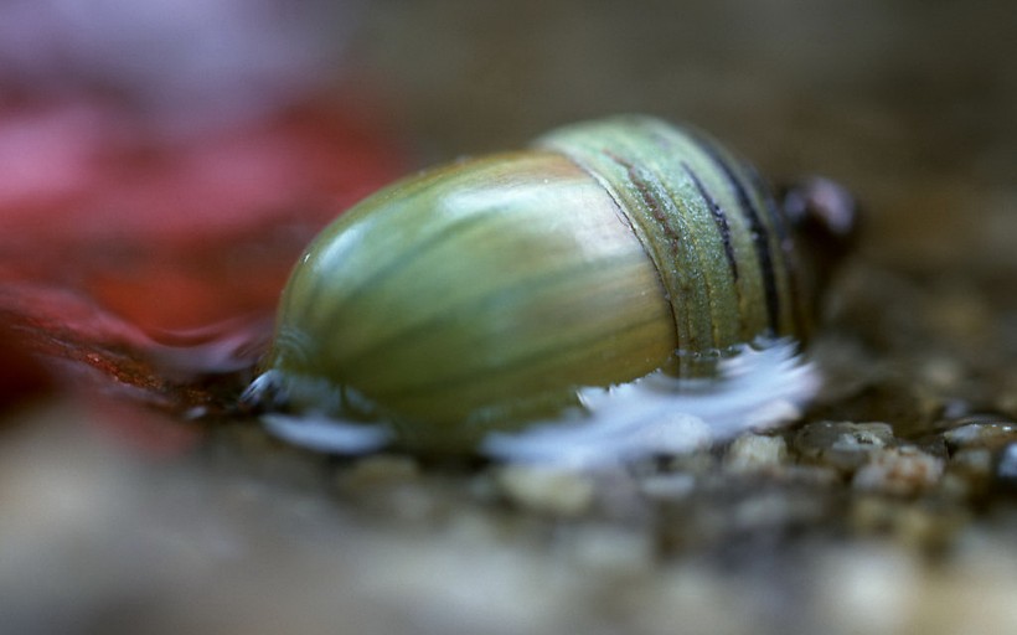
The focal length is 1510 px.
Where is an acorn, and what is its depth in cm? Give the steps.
Location: (547, 279)
Edge pixels: (264, 359), (850, 205)
Apparent span = sqrt((850 - 264)^2 + (359 - 205)^2) = 606 px
Real span ≈ 2.3 cm
Distance = focal length * real span / apparent span = 1510 * 2.3 / 606 = 5.7 cm
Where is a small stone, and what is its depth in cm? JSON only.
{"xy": [842, 443], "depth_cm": 6.0}
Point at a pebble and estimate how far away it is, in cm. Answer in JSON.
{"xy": [547, 489], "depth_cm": 5.5}
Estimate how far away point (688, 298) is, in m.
0.061
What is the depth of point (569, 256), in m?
0.058
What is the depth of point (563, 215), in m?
0.059
